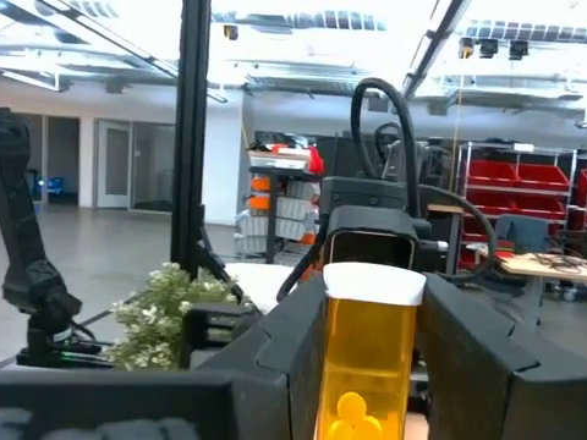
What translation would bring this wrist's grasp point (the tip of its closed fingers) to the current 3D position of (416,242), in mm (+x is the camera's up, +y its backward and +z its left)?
(7, -92, -43)

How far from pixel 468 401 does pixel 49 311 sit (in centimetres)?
76.0

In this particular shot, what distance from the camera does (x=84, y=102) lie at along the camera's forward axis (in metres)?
5.516

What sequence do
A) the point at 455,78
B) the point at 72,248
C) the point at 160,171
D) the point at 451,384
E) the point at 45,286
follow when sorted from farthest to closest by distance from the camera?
the point at 160,171, the point at 455,78, the point at 72,248, the point at 45,286, the point at 451,384

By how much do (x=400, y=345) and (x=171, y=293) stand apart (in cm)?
45.0

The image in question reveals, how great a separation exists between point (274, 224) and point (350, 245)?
101.39 inches

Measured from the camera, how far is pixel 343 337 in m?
0.092

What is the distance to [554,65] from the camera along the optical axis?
13.340 feet

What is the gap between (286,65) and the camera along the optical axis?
16.397 feet

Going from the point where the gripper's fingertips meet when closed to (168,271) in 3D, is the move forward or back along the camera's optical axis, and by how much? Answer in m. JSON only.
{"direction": "forward", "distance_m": 0.423}

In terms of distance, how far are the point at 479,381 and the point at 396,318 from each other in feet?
0.090

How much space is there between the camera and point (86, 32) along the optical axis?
4.454 m

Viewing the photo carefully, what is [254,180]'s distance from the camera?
110.42 inches

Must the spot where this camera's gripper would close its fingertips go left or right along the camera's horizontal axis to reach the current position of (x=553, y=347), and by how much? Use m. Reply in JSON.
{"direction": "right", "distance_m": 0.022}

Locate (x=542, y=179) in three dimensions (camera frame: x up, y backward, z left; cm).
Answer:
(45.1, -409.2, -273.4)

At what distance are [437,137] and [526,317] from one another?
2.669 m

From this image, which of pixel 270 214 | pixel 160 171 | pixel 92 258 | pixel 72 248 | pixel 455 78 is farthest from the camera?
pixel 160 171

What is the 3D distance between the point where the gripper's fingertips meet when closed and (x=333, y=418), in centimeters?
3.4

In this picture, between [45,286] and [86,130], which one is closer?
[45,286]

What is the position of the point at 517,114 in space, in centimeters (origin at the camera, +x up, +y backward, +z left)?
(130.6, -462.4, -276.6)

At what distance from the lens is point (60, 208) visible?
18.634 feet

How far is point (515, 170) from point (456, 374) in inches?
187.03

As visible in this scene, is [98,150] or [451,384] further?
[98,150]

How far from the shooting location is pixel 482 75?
177.74 inches

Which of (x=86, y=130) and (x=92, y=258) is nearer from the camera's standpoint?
(x=92, y=258)

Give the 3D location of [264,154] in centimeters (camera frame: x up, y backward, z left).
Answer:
(44.6, -273.9, 18.9)

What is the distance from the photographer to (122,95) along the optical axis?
216.32 inches
